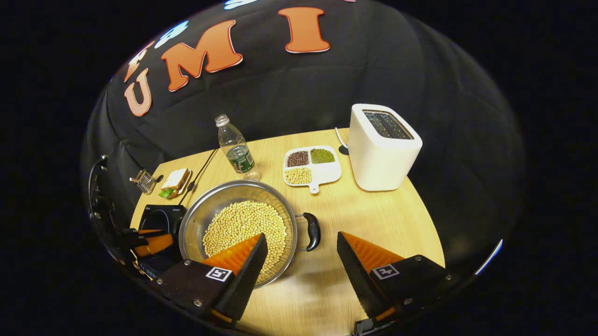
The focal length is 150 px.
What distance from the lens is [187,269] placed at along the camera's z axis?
0.061 m

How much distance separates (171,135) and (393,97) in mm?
1119

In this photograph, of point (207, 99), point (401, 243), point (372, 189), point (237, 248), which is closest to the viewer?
point (237, 248)

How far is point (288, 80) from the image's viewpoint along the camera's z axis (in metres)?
0.466

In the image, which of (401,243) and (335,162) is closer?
(401,243)

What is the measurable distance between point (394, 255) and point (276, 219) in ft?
0.806

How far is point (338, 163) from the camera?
15.92 inches

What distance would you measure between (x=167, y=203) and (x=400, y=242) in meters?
0.700

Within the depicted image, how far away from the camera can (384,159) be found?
0.811 ft

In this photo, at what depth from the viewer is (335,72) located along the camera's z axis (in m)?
0.434

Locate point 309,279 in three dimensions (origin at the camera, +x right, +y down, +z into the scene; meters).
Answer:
(0.026, 0.201, 0.227)

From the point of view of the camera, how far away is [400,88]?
42.6 centimetres

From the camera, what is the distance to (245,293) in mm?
71

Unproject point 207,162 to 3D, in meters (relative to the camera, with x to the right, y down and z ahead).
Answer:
(-0.340, -0.088, 0.519)

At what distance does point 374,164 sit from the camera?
0.267 metres

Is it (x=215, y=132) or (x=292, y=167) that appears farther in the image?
(x=215, y=132)

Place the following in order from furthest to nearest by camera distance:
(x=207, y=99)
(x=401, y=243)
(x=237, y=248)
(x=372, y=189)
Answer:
(x=207, y=99) → (x=372, y=189) → (x=401, y=243) → (x=237, y=248)

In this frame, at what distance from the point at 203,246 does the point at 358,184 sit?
397 millimetres

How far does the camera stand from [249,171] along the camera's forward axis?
14.22 inches

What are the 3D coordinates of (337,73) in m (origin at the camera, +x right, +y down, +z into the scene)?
(0.161, -0.475, 0.438)

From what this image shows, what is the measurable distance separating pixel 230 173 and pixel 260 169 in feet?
0.342

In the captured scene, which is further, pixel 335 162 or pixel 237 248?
pixel 335 162

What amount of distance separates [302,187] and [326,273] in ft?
0.776
